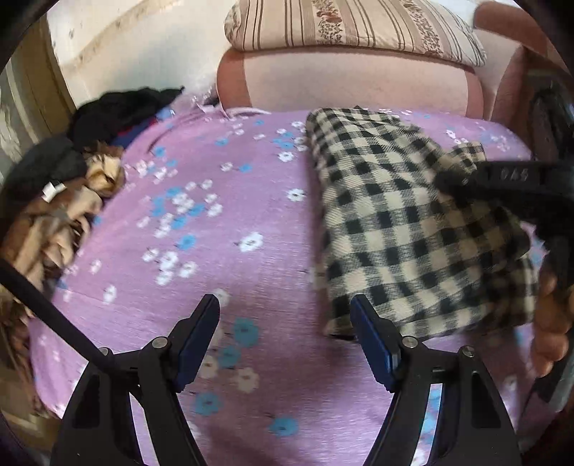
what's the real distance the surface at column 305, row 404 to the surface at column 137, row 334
About 17.8 cm
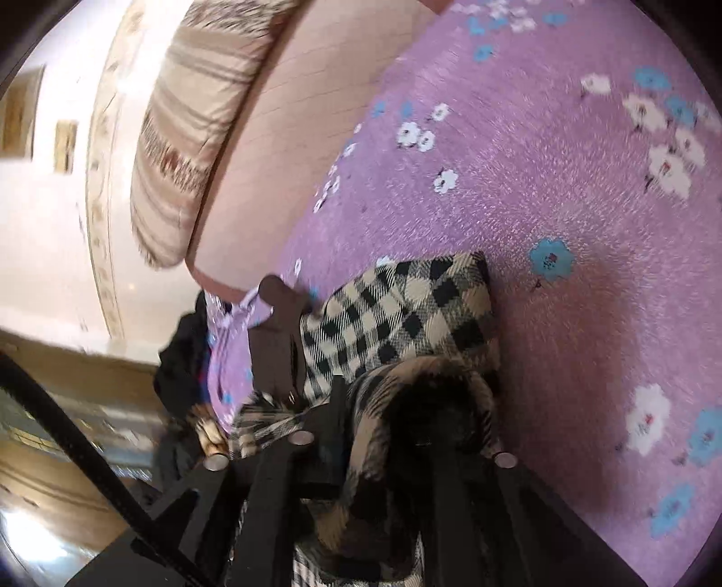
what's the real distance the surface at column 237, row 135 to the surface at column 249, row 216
About 14.6 cm
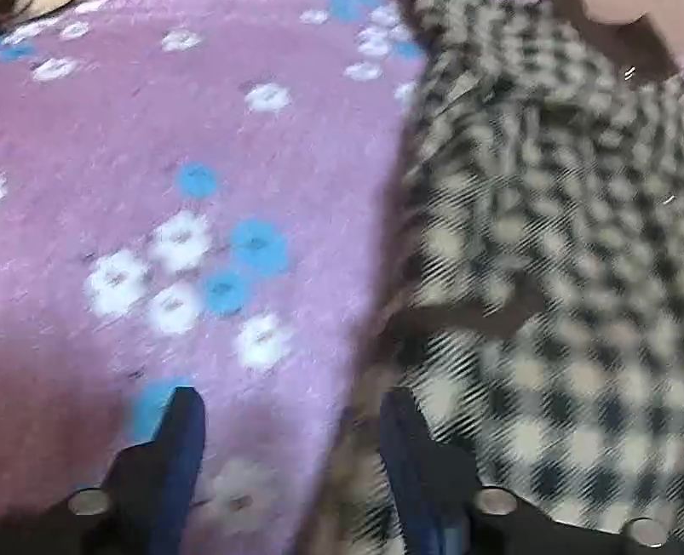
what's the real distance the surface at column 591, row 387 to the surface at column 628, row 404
About 2.0 cm
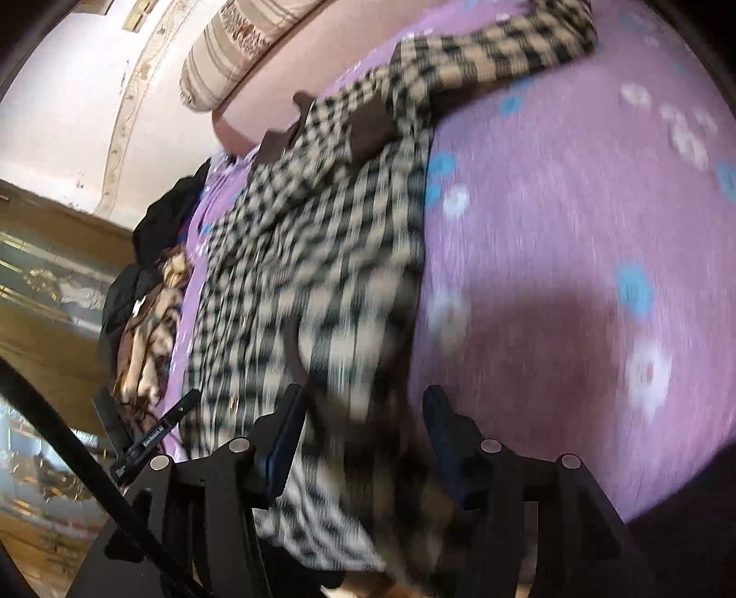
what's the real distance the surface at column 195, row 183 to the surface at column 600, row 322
About 108.0 cm
